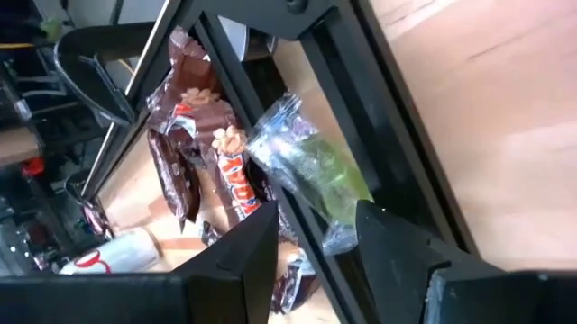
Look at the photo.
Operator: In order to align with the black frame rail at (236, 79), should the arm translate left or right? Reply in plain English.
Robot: To reach the black frame rail at (236, 79), the hand has to go left.
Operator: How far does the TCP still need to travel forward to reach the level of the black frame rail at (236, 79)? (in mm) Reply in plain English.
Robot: The approach depth from the fingertips to the black frame rail at (236, 79) is about 44 mm.
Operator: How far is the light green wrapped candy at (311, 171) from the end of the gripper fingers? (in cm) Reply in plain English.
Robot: From the end effector fingertips to the light green wrapped candy at (311, 171) it is 2.2 cm.
